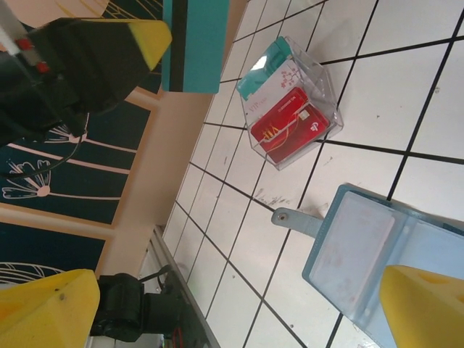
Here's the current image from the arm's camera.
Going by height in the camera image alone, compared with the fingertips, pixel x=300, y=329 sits lower.
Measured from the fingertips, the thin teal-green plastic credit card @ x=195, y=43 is 0.212 m away.
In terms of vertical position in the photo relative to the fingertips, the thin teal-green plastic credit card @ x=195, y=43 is further up.
